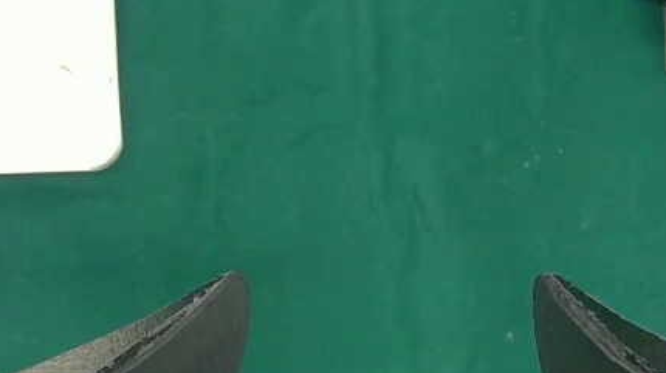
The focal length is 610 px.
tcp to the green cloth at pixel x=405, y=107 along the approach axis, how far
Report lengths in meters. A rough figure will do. 0.20
